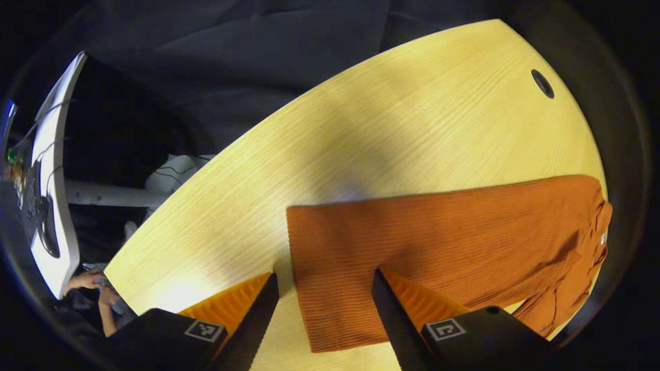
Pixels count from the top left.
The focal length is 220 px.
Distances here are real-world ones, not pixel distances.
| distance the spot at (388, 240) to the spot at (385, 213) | 0.020 m |
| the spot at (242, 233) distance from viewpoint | 0.131 m |
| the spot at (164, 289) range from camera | 0.122 m |
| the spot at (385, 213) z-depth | 0.135 m |
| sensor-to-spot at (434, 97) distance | 0.145 m |
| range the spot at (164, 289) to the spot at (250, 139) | 0.157 m |
